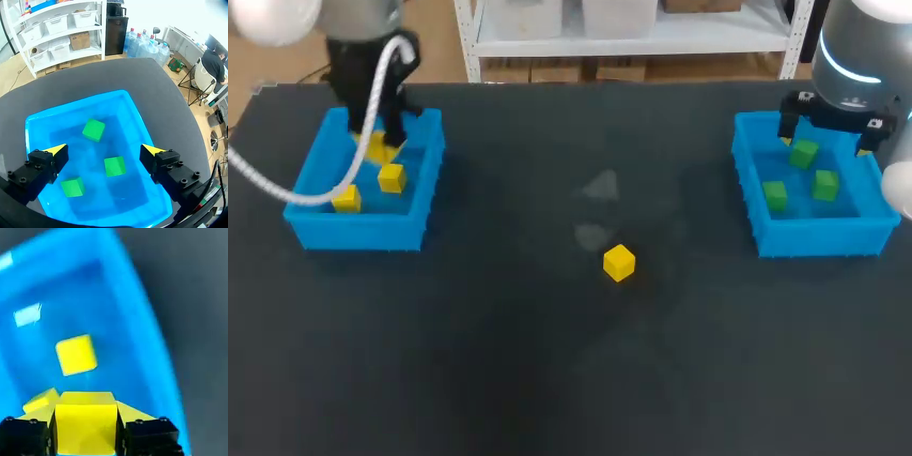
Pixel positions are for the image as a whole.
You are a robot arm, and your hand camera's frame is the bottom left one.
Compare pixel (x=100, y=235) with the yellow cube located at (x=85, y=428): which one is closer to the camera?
the yellow cube located at (x=85, y=428)
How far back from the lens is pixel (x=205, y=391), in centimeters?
~20.5 cm
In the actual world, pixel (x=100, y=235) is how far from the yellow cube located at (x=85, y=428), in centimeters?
~13.3 cm
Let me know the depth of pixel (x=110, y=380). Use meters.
~0.199 m
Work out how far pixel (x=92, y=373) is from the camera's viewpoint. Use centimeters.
~19.8 cm
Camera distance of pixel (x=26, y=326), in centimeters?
~19.1 cm
